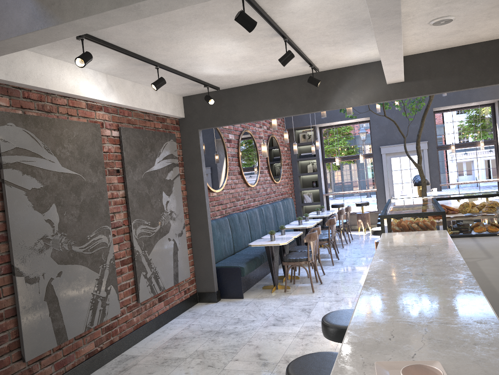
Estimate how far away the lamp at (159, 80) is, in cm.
444.5
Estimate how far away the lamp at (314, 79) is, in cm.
509.2
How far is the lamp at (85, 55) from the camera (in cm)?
341.1
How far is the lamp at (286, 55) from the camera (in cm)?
397.6
